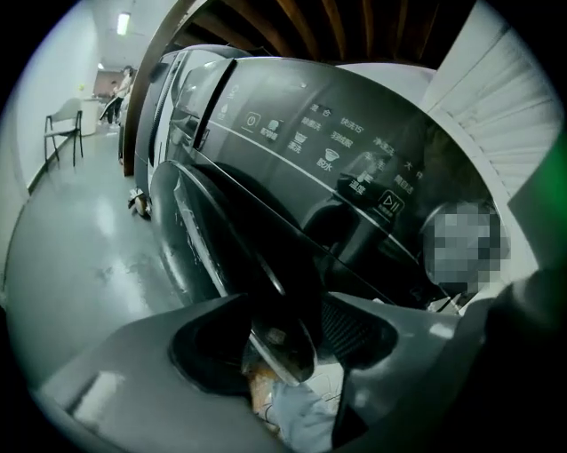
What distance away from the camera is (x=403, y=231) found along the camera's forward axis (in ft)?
0.246

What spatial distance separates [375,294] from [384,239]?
52 mm

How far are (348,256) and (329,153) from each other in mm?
79

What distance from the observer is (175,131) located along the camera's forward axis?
18.1cm

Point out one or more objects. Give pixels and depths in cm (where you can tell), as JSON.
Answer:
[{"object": "door", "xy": [222, 240]}, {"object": "control panel", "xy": [337, 151], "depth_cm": 8.1}]

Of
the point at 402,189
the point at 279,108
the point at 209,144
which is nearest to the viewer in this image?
the point at 402,189

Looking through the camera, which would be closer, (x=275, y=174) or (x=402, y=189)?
(x=402, y=189)

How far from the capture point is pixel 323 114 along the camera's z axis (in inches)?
3.05

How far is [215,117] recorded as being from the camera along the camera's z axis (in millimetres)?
121

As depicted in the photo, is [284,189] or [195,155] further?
[195,155]

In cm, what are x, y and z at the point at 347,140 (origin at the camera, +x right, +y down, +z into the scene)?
(4.3, -5.8, 7.6)

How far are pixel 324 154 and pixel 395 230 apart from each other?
72mm

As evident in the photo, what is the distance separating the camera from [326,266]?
0.109m

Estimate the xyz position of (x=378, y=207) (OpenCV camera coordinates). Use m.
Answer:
(0.064, -0.013, 0.079)

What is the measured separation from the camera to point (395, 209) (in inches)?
2.92

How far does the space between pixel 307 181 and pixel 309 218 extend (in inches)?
1.14

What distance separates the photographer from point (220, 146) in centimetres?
12.7

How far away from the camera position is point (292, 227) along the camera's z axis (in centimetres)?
11.3
